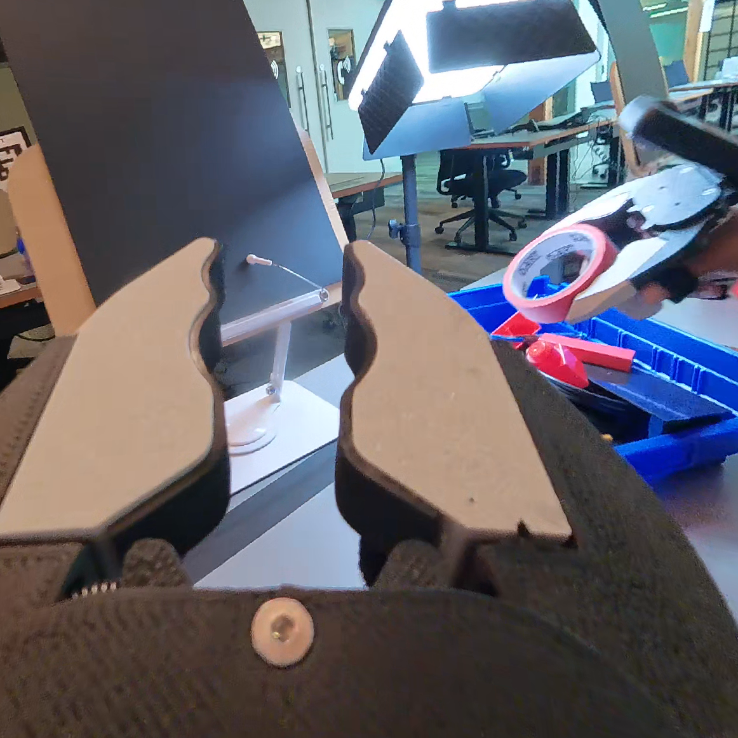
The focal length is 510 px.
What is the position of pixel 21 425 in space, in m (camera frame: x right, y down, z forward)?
(-0.052, 0.008, 0.070)

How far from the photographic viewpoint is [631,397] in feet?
1.785

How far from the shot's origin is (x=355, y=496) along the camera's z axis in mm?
78

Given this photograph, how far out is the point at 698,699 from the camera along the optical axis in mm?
61

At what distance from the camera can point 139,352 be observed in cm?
8.5

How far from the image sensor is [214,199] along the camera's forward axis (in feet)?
1.639

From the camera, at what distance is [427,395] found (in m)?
0.086

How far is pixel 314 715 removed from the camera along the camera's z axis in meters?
0.050

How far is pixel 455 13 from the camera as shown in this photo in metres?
0.484

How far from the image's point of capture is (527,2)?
501 mm

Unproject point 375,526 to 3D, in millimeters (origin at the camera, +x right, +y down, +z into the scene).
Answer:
(0, 21, 79)

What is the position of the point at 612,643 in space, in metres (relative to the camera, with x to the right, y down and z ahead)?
(0.024, 0.027, 0.063)
